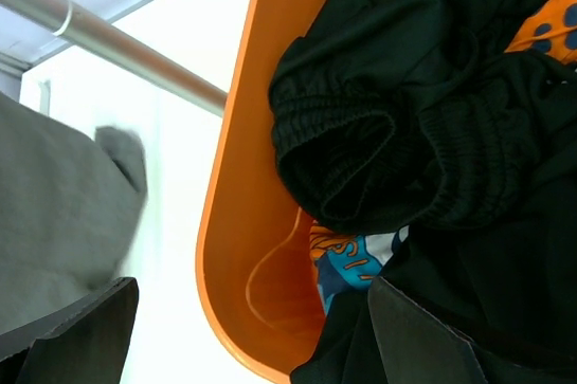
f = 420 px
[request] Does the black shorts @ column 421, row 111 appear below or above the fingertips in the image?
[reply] above
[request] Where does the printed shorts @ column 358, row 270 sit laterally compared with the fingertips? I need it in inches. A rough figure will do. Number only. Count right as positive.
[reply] 3
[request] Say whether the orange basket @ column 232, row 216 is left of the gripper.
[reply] yes
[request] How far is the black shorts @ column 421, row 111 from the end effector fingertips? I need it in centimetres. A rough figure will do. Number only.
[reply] 18
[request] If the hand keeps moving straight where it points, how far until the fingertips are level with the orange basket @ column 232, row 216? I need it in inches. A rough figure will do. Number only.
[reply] 5
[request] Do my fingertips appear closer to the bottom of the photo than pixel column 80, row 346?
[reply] no
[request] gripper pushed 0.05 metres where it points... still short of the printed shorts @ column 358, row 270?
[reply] yes
